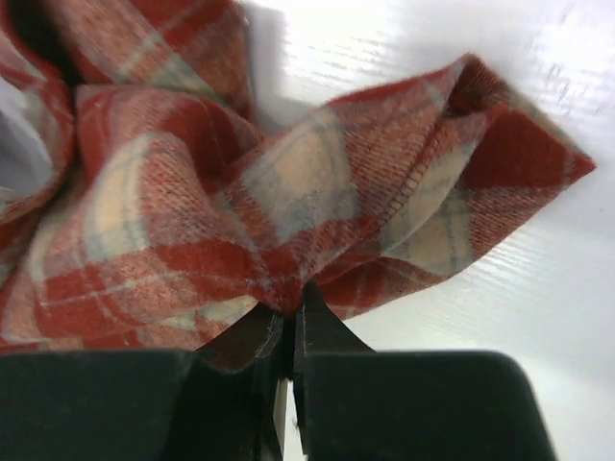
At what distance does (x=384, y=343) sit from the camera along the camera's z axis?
0.243 m

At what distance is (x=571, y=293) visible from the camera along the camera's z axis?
0.199 metres

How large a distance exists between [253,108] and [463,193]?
12.6cm

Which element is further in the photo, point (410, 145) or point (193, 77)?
point (193, 77)

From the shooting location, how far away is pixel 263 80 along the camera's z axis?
21.9cm

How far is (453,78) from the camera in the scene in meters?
0.161

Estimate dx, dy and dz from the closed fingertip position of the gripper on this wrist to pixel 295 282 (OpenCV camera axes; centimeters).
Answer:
(0.1, -0.2, -2.5)

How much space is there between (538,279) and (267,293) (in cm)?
16.0

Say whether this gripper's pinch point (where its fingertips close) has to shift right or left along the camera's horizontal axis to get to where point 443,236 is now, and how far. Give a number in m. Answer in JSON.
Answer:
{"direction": "right", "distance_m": 0.070}

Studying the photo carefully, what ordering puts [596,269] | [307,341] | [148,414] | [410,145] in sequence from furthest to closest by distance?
[596,269] → [410,145] → [307,341] → [148,414]

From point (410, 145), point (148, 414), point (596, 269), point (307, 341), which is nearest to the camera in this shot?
point (148, 414)

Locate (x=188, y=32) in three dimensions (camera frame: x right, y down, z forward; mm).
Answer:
(-59, -97, 186)

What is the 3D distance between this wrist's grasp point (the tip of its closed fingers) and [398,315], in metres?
0.109

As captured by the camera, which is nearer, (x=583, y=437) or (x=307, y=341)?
(x=307, y=341)

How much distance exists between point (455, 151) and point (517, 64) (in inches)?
2.35

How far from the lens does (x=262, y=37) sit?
8.33 inches

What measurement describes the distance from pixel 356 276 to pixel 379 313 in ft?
0.203

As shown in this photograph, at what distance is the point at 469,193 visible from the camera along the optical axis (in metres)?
0.179

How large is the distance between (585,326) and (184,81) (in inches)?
9.70

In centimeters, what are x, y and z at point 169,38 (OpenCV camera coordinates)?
(-6.8, -9.3, 18.5)

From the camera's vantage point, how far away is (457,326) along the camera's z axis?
225mm

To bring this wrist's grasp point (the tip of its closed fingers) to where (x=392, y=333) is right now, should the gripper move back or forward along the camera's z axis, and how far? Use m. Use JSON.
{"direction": "forward", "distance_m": 0.091}

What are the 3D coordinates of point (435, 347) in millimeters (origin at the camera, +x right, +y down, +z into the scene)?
(77, 71, 232)

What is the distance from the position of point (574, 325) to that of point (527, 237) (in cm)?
5.6

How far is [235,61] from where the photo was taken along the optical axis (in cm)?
20.3

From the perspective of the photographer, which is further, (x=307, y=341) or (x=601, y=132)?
(x=601, y=132)

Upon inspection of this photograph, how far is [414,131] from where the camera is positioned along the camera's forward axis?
15.2 cm
